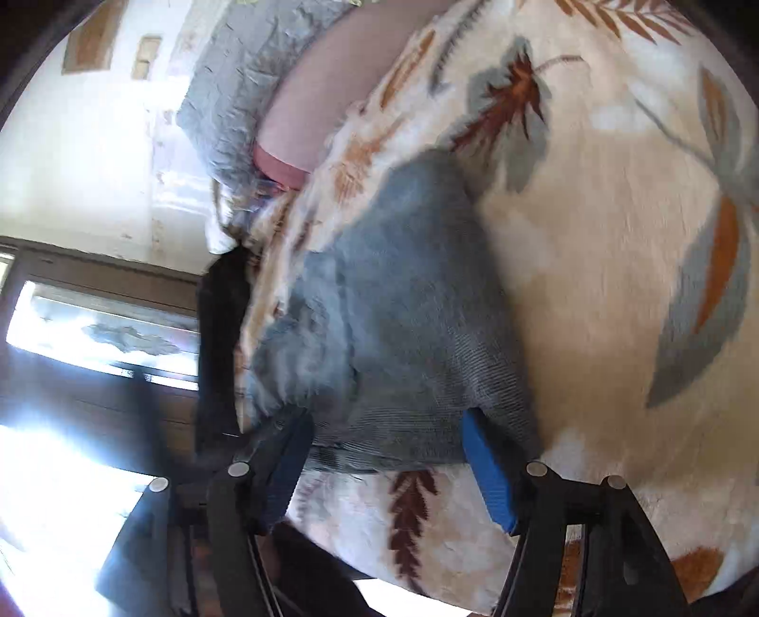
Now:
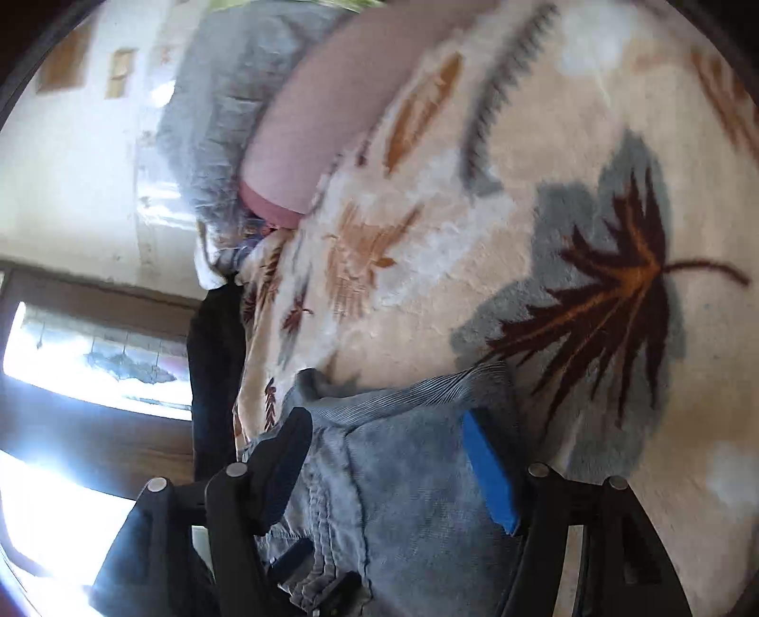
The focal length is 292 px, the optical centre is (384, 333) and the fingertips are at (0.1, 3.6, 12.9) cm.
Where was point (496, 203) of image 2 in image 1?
[447, 92]
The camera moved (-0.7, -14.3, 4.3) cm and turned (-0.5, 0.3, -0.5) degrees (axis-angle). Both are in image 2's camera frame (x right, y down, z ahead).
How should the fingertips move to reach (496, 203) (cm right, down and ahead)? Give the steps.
In image 1: (447, 92)
Lens distortion: too large to triangulate
Depth ≈ 14.6 cm
Right of the camera ≈ 6.4 cm
Down from the camera ≈ -7.4 cm
From the fingertips = (right, down, depth) - fingertips = (6.4, -7.4, 14.6) - (0.1, 3.6, 12.9) = (6.3, -11.0, 1.7) cm
Would the fingertips close on that exact spot? no
